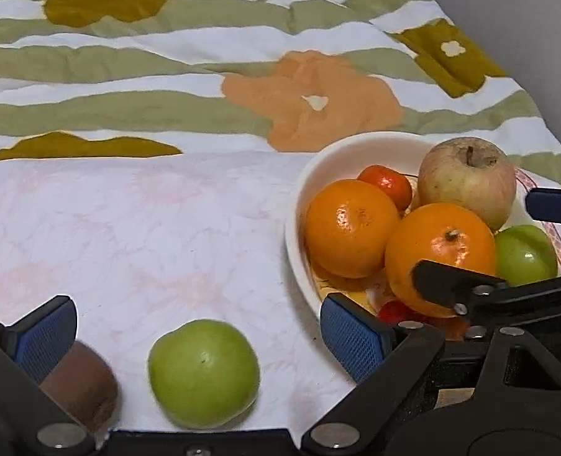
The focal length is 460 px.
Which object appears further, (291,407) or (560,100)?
(560,100)

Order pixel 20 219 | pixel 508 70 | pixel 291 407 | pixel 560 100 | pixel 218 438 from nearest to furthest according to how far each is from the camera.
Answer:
1. pixel 218 438
2. pixel 291 407
3. pixel 20 219
4. pixel 560 100
5. pixel 508 70

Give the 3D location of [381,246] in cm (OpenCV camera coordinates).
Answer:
(5.7, 1.1, 25.7)

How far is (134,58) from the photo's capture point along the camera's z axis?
2.205ft

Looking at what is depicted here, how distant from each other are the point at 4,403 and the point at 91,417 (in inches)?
5.50

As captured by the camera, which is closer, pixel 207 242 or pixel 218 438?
pixel 218 438

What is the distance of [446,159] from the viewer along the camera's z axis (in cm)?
28.7

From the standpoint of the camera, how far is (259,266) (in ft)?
0.933

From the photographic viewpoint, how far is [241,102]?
2.136 feet

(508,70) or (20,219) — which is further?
(508,70)

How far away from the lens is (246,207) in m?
0.310

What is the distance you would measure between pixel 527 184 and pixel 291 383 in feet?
0.926

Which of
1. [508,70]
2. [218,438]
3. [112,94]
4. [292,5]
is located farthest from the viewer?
[508,70]

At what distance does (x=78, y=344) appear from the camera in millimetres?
203

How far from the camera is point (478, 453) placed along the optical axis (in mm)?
59

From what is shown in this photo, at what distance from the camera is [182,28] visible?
28.15 inches

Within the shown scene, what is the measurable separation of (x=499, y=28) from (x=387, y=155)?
98.3 cm

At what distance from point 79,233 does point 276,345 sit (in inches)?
5.55

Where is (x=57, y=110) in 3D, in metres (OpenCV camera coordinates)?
(-0.317, -0.168, 0.594)

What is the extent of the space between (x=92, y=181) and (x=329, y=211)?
0.164m

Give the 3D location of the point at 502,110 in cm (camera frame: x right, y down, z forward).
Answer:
(38.6, -19.0, 70.9)

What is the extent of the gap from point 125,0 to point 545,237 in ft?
2.526

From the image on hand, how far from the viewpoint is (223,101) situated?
64.1 centimetres
